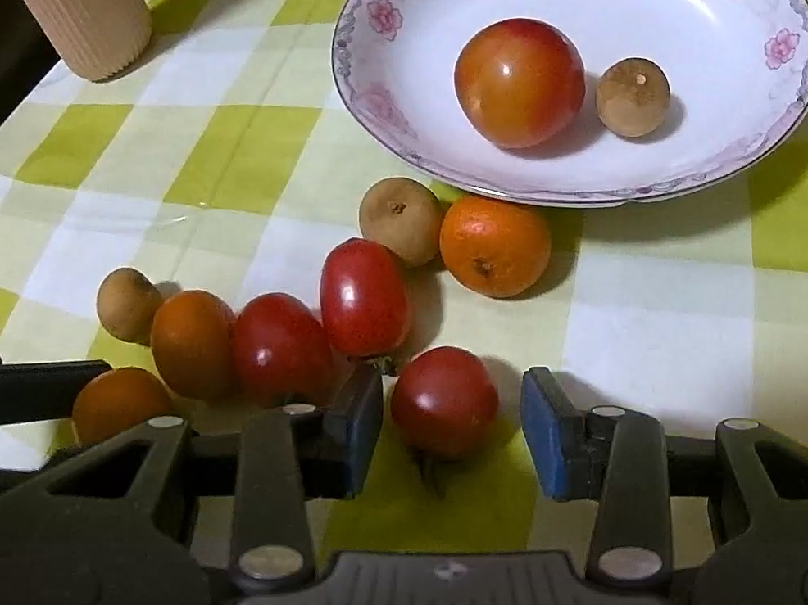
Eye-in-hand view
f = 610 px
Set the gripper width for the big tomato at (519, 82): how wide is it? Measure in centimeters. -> Around 4.3 centimeters
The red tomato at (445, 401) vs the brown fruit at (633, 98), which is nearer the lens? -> The red tomato
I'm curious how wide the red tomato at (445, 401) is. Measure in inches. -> Around 1.1 inches
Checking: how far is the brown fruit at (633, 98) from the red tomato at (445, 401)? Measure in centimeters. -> Around 11.5 centimeters
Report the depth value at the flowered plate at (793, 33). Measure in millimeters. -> Around 193 millimeters
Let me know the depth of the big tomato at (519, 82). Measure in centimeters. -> Around 18.7 centimeters
